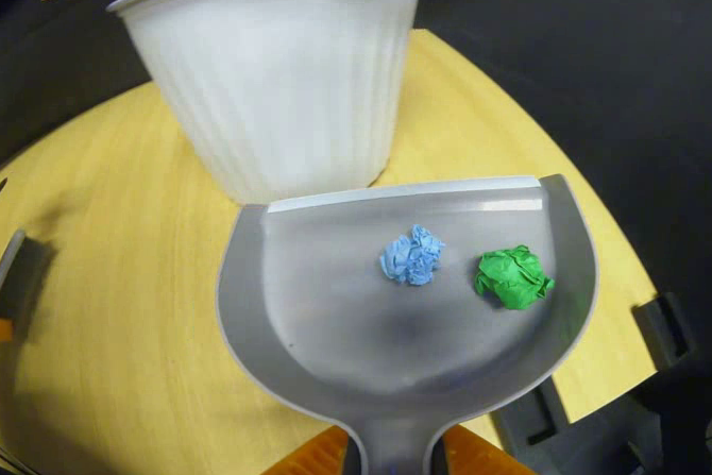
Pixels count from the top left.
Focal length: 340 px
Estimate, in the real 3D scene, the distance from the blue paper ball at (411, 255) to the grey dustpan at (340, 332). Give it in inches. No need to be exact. Close to 2 inches.
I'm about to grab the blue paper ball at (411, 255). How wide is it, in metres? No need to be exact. Around 0.03 metres, I'd say.
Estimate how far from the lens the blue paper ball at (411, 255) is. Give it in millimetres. 176 millimetres, roughly.
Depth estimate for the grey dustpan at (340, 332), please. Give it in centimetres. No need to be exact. The depth is 17 centimetres.
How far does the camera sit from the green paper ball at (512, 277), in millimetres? Roughly 154 millimetres.
